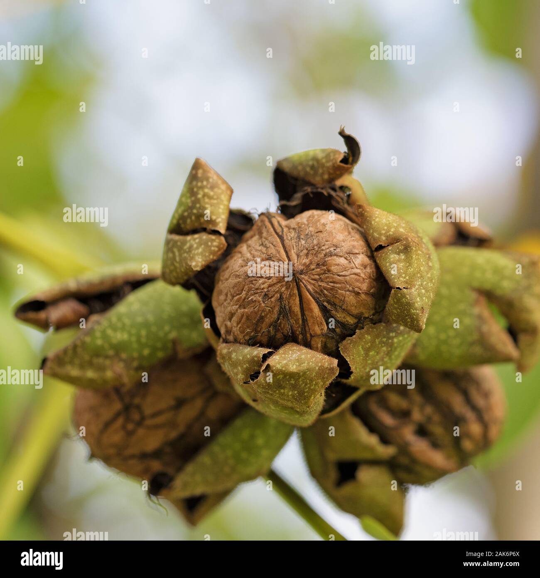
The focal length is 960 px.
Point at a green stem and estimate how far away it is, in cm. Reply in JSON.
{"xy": [303, 508], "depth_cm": 22.5}
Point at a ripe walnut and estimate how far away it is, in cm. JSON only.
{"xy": [298, 283], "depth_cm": 17.6}
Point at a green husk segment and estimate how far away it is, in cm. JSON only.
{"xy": [131, 338], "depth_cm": 20.3}
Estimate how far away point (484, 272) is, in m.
0.213
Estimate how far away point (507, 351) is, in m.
0.209
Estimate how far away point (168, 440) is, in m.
0.221
